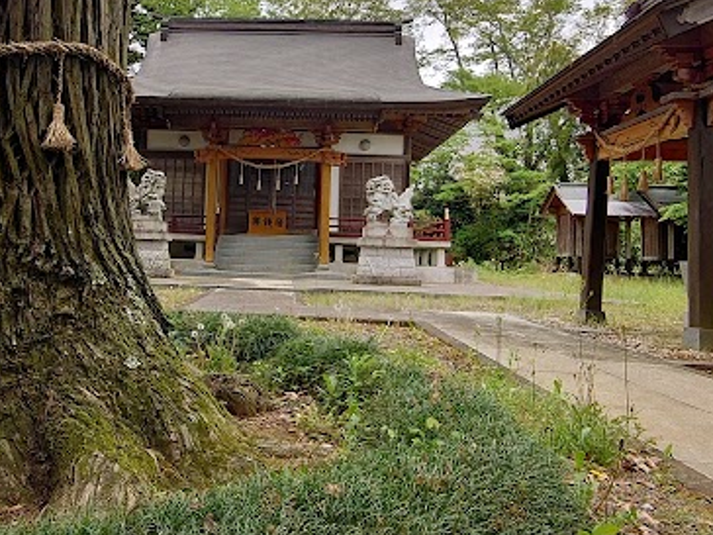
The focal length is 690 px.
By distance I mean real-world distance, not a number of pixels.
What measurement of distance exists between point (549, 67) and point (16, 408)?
71.5ft

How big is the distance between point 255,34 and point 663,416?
16429 millimetres

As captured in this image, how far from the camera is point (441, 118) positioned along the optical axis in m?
14.6

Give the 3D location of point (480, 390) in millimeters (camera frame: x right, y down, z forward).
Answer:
(445, 455, 2763)

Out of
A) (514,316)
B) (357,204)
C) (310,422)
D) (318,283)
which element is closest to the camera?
(310,422)

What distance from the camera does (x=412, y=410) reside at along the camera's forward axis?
7.60 ft

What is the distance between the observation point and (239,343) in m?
3.44

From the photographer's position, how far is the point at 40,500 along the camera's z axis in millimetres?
1563

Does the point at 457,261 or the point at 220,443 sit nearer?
the point at 220,443

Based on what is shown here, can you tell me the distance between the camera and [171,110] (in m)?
13.2

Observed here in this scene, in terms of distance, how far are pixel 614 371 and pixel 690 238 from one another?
185cm

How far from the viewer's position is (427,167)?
23915 mm

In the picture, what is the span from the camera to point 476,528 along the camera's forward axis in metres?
1.55

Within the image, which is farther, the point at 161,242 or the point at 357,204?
the point at 357,204

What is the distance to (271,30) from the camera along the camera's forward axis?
1789 centimetres

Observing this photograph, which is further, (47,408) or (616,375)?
(616,375)

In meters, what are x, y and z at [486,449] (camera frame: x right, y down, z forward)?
(0.33, 0.47, 1.95)

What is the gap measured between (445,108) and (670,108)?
768cm

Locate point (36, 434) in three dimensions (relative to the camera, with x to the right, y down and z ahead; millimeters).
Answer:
(-802, 415, 1646)

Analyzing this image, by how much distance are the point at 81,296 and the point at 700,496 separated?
206 centimetres

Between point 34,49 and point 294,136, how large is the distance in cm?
1259

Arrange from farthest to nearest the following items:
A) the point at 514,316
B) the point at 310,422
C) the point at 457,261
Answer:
the point at 457,261
the point at 514,316
the point at 310,422

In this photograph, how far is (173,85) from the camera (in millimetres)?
14052
